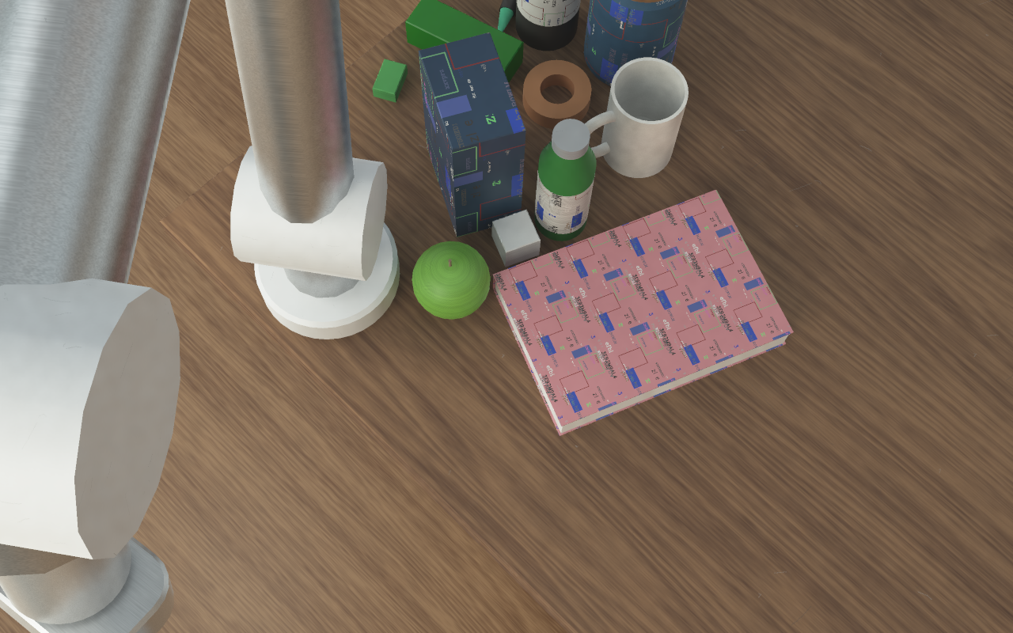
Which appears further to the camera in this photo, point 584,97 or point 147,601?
point 584,97

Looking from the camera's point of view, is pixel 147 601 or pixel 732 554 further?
pixel 732 554

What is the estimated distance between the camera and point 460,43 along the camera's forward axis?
98.2 centimetres

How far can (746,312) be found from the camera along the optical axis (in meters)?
1.040

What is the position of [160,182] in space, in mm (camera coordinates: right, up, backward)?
(-613, 237, -2159)

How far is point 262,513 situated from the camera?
76.53 inches

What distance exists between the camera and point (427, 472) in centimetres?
101.4

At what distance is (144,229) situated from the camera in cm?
212.5

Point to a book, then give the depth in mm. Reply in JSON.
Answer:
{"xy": [639, 311], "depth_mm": 1039}

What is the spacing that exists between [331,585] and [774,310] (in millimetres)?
1084

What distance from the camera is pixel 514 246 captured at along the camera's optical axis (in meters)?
1.056

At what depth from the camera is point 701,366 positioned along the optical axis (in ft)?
3.352

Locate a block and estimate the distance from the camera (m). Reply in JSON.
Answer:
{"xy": [390, 81], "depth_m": 1.135}

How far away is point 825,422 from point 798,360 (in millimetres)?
59

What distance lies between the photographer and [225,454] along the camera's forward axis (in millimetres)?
1979

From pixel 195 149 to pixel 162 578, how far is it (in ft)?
5.710

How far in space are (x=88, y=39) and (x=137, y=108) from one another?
0.093 feet

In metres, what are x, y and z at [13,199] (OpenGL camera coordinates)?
(-0.163, 0.039, -0.404)

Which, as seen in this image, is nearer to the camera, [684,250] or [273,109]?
[273,109]
